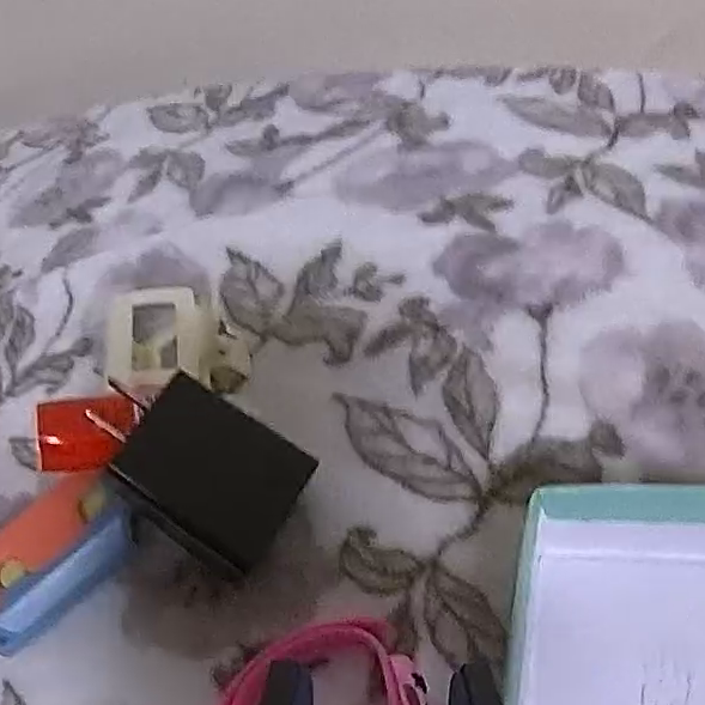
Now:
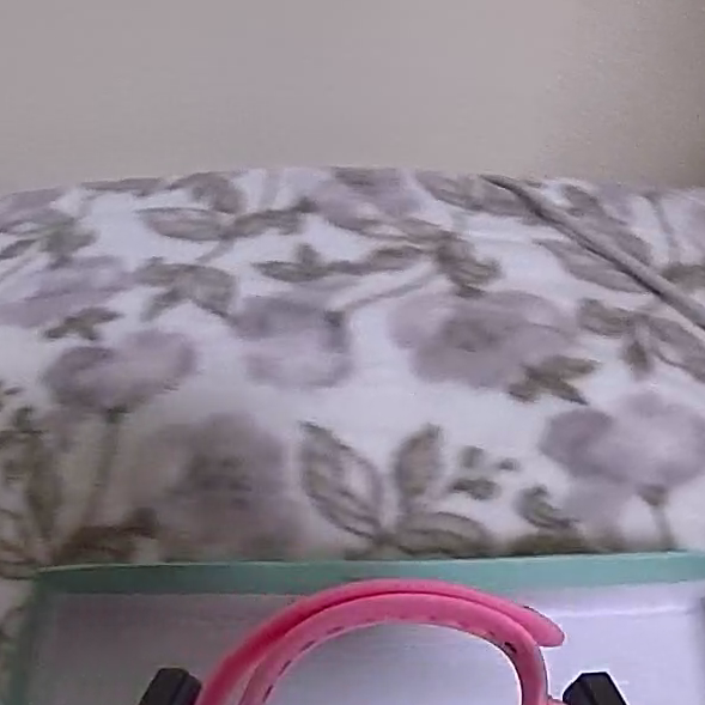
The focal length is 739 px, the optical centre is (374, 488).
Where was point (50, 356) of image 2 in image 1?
[436, 242]
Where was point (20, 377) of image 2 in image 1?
[401, 264]
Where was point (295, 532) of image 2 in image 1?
out of view
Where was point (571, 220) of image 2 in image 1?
out of view
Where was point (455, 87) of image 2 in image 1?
out of view
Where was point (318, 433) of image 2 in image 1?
out of view
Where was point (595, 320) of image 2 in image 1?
out of view
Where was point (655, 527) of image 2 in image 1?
out of view
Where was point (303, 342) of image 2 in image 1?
out of view
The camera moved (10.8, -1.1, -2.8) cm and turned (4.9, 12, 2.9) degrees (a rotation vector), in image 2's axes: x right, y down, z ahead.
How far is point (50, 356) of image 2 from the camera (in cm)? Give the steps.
Same point in image 1: (436, 242)
Lens distortion: too large to triangulate
Depth ≈ 30.9 cm
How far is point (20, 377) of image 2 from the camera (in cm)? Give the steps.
Same point in image 1: (401, 264)
Lens distortion: too large to triangulate
Depth ≈ 30.3 cm
